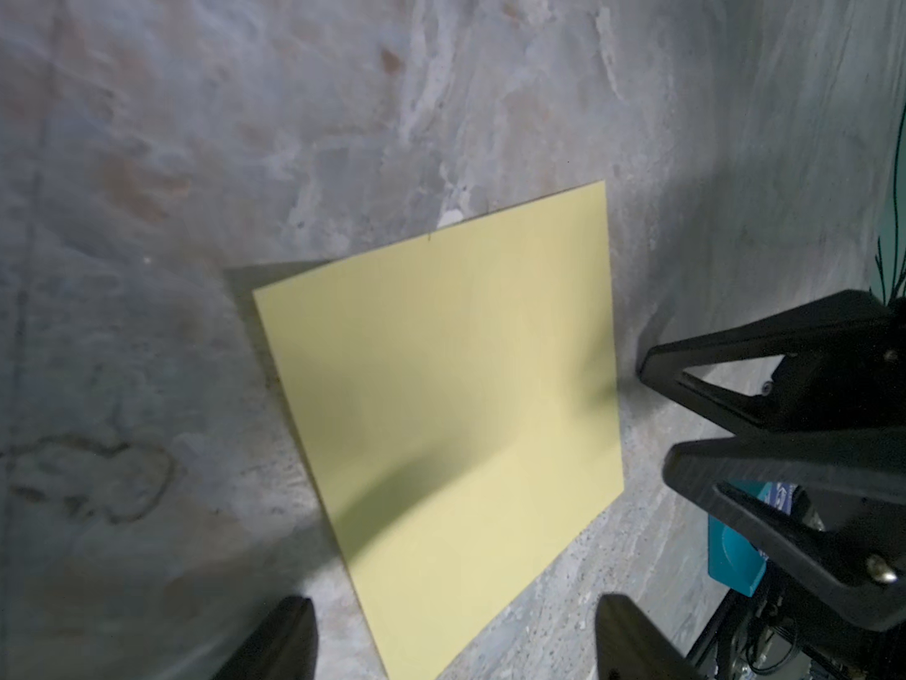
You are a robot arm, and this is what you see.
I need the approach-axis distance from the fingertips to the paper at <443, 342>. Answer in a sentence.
The forward distance from the fingertips along the approach axis to the paper at <443, 342> is 39 mm.

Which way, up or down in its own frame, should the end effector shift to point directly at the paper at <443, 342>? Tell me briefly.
Move up.

